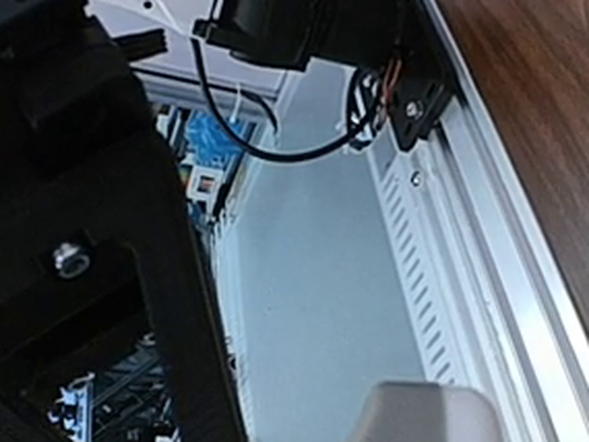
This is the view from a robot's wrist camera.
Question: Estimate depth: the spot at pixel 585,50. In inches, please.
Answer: 12.4 in

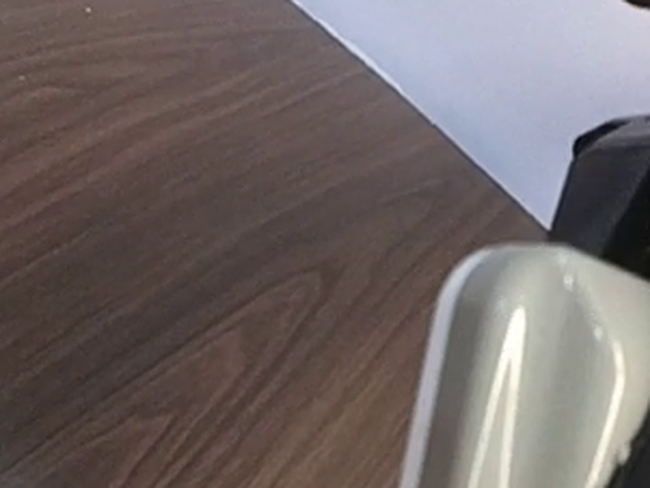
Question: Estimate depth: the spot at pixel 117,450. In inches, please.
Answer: 11.2 in

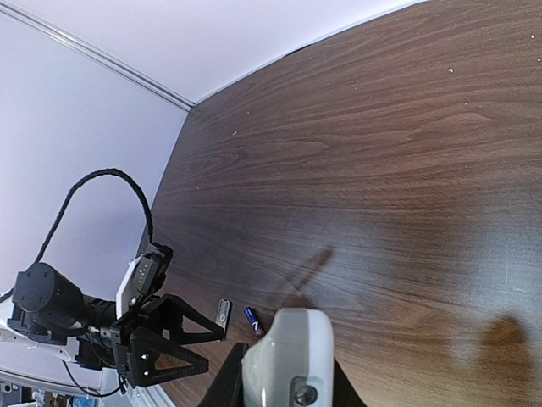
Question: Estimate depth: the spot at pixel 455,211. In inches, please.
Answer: 8.7 in

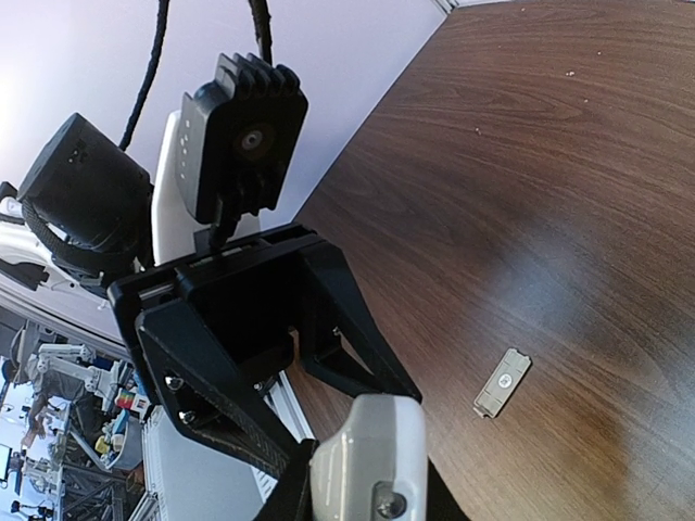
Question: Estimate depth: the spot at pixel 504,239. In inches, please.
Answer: 13.1 in

